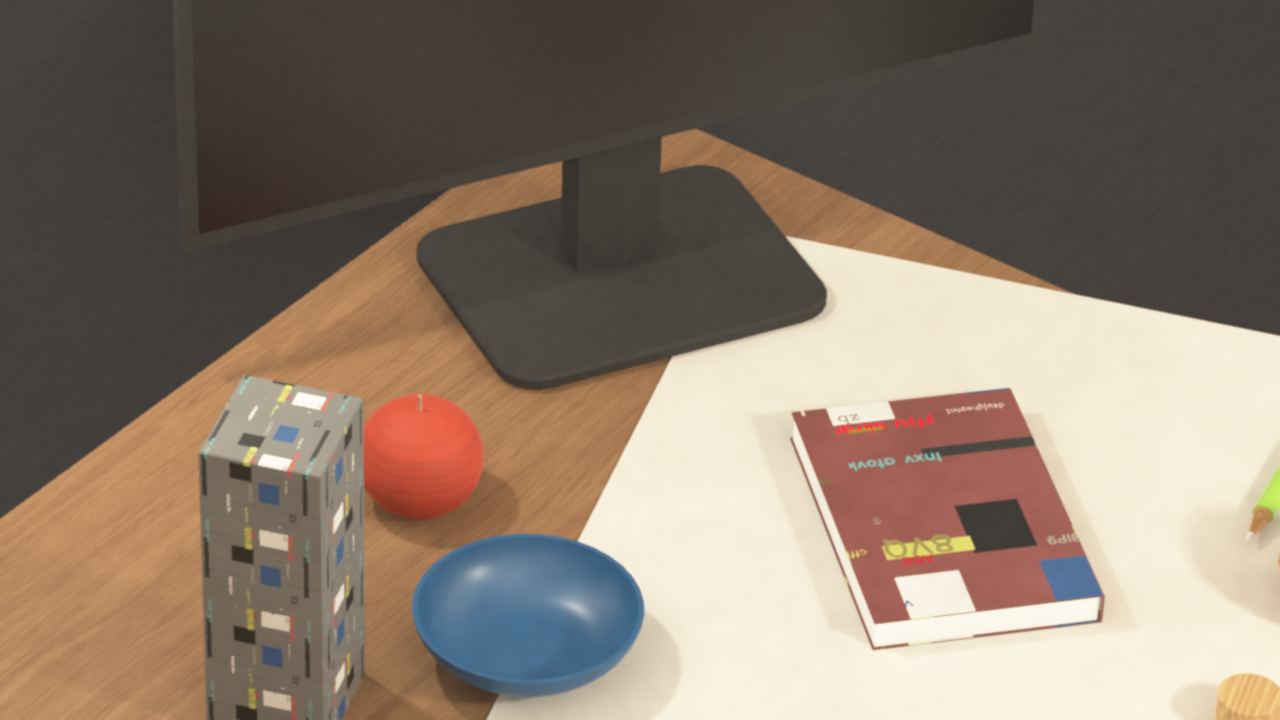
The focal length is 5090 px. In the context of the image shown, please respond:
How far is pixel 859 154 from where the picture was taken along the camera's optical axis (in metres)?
4.608

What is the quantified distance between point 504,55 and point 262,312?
55.83 inches

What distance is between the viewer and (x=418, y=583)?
2.860 metres

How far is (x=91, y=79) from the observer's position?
4670 millimetres

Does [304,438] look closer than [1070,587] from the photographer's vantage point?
Yes

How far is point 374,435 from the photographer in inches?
115.32

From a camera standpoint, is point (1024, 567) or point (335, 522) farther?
point (1024, 567)

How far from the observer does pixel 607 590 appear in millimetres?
2882

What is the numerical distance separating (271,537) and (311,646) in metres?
0.074

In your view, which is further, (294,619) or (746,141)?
(746,141)

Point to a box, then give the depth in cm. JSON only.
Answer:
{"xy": [283, 553], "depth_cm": 271.6}

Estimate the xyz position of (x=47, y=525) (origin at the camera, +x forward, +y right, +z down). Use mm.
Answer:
(2947, -343, 96)

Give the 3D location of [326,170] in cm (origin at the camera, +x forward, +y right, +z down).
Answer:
(299.4, -18.5, -11.2)

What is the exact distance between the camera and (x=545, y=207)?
3194mm

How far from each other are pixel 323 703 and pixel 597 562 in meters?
0.201

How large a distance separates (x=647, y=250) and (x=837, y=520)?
292 millimetres

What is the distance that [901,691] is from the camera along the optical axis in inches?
112.13

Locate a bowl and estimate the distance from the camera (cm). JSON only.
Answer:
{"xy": [528, 614], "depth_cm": 288.6}

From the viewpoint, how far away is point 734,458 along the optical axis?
3.012 meters
